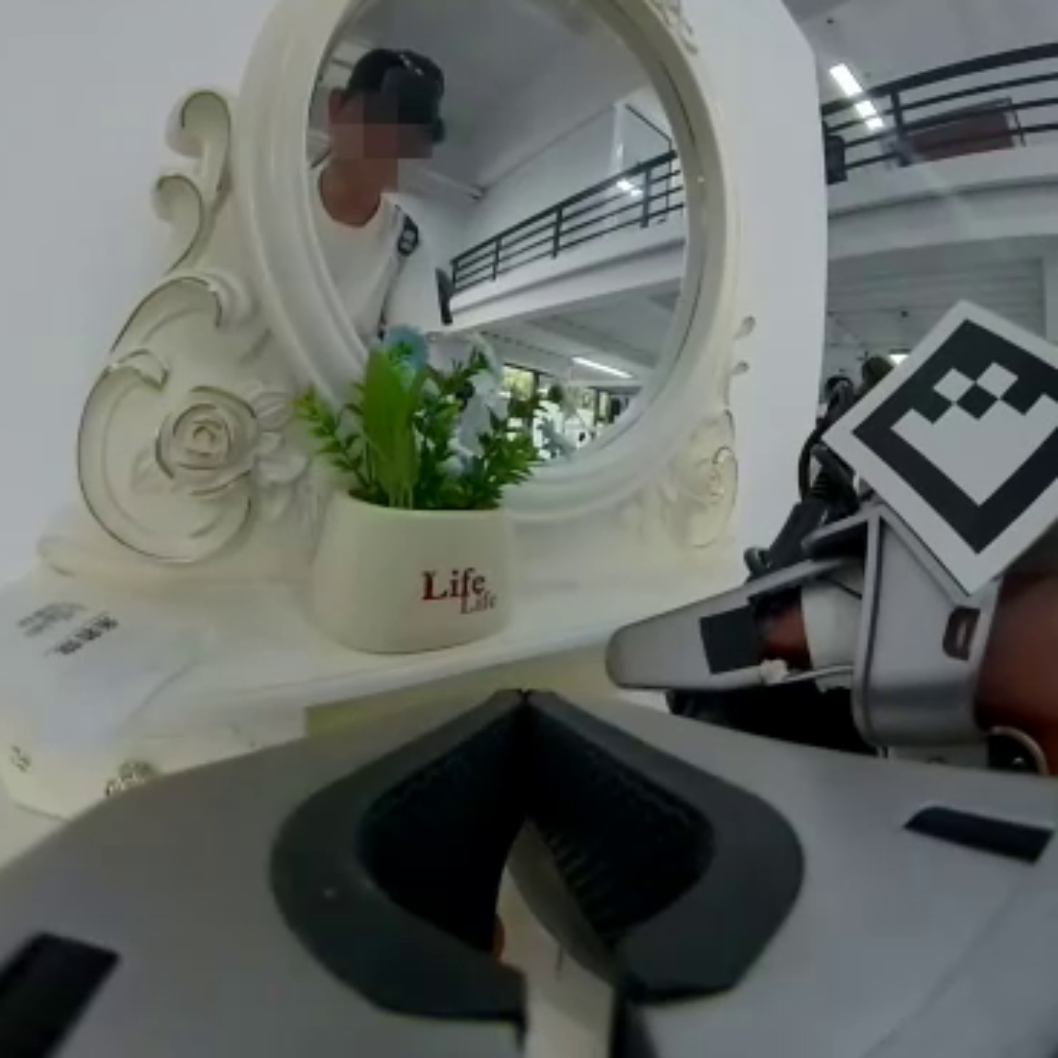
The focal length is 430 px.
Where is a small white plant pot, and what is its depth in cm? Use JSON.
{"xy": [402, 580], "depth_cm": 21.5}
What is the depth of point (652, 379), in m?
0.48
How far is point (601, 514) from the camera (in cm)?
43.1
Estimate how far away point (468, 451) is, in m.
0.27
